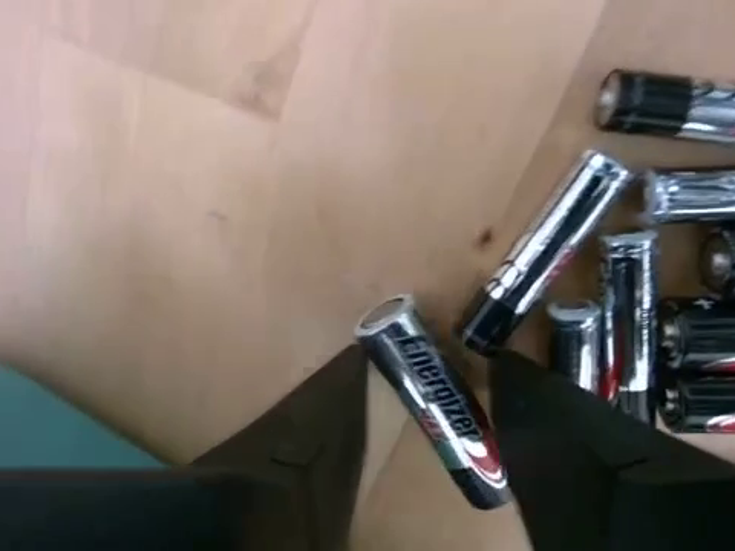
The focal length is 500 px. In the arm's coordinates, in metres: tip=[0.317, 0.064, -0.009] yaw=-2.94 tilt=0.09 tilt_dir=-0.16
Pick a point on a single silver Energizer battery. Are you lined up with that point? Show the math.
Single silver Energizer battery: at (435, 401)
Spot straight below the gripper: (439, 367)
Gap right in the picture ≈ -0.001 m
Gap up in the picture ≈ 0.001 m
Picture right, in the arm's axes = (cos(yaw), sin(yaw)) = (cos(-2.94), sin(-2.94)) = (-0.980, -0.200)
Picture up, in the arm's axes = (-sin(yaw), cos(yaw)) = (0.200, -0.980)
Move = gap right × picture right + gap up × picture up = -0.001 × (-0.980, -0.200) + 0.001 × (0.200, -0.980) = (0.001, -0.001) m
Goal = tip + move = (0.317, 0.064) + (0.001, -0.001) = (0.318, 0.063) m
Length of the move = √(0.001² + (-0.001)²) = 0.001 m
Lined up (within 0.02 m)? 0.001 < 0.02, so yes
